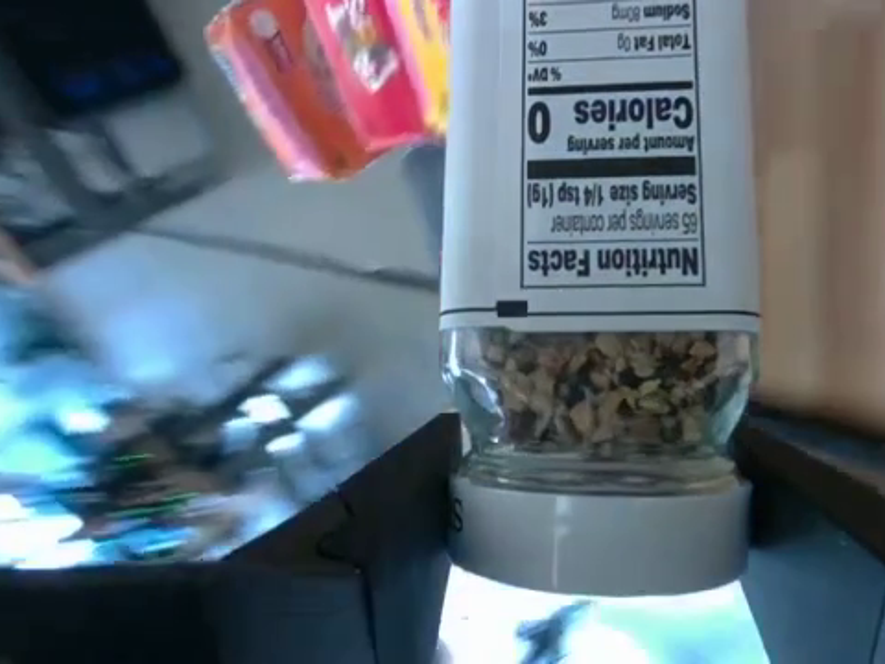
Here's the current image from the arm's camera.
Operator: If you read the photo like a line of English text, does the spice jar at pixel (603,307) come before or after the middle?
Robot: After
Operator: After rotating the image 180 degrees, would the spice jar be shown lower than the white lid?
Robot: Yes
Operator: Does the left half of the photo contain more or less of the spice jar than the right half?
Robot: Less
